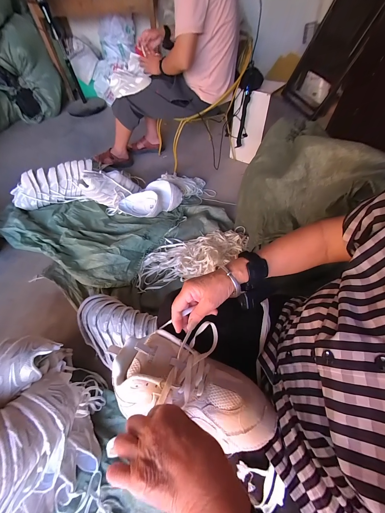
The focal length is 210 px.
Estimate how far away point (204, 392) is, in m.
0.285
